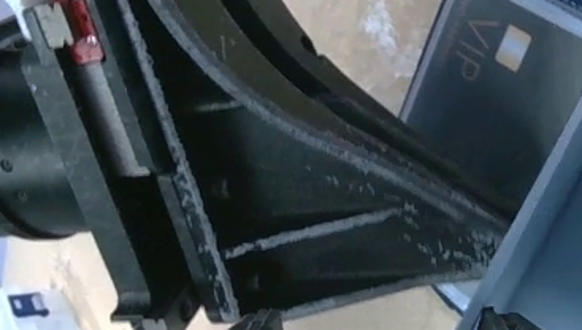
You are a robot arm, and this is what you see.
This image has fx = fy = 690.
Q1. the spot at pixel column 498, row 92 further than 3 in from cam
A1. yes

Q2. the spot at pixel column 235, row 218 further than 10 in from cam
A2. no

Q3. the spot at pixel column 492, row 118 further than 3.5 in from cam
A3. yes

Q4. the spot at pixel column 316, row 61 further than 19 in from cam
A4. no

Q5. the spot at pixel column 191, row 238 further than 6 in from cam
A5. yes

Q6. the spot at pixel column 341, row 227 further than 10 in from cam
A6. no

